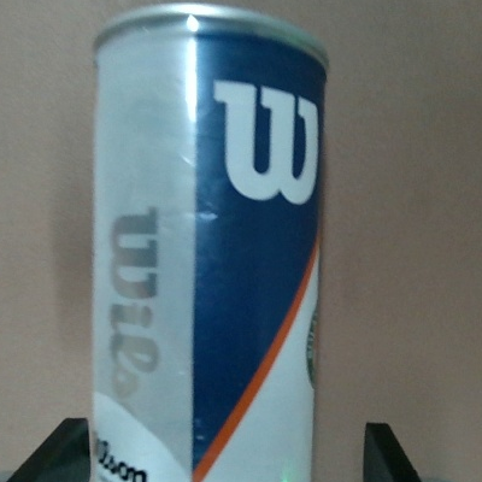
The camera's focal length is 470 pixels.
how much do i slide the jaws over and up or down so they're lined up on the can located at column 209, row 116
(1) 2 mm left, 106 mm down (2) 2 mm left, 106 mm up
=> 2
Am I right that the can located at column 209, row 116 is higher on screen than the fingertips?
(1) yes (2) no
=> 1
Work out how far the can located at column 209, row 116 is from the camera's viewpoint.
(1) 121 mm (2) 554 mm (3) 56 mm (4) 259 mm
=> 1
